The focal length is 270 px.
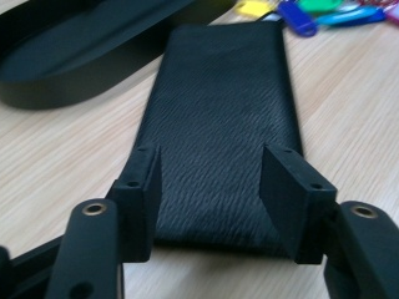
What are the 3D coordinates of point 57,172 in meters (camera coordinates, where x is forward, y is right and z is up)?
(0.171, -0.092, -0.015)

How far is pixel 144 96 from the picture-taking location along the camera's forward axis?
0.211 meters

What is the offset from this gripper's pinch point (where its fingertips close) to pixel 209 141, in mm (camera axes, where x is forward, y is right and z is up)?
(46, 2, 12)

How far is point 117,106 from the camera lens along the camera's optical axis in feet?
0.675

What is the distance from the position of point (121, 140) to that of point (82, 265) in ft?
0.463

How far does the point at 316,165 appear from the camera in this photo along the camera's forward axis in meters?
0.160

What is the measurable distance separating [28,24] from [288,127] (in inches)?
11.28

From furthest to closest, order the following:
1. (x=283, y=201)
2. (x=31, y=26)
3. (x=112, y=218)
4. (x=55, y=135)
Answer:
(x=31, y=26) → (x=55, y=135) → (x=283, y=201) → (x=112, y=218)

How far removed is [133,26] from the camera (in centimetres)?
28.1

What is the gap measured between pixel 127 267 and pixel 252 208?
0.223 feet

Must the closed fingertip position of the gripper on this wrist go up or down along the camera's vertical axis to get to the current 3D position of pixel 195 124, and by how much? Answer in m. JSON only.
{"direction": "up", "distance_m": 0.024}

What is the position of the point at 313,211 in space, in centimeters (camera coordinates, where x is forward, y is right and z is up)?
(7.2, 3.0, -1.6)

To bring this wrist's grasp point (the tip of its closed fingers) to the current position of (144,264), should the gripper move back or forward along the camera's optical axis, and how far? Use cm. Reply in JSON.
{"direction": "forward", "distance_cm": 1.8}

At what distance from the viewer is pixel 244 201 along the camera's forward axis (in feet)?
0.446

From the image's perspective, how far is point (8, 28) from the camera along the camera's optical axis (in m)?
0.261

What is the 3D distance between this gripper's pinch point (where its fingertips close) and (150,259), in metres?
0.058

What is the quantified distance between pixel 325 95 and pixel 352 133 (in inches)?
1.46

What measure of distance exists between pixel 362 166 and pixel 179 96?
0.119 m

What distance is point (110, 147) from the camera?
18.1 cm

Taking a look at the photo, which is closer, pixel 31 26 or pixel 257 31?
pixel 257 31

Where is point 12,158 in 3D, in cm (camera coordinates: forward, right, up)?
(18.1, -13.0, -0.7)

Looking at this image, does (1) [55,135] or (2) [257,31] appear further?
(2) [257,31]

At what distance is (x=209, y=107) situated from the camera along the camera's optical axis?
0.177 m

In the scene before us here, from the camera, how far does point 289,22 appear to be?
9.61 inches

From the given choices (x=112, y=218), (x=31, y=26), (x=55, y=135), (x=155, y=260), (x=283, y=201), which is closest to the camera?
(x=112, y=218)

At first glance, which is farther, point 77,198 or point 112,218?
point 77,198
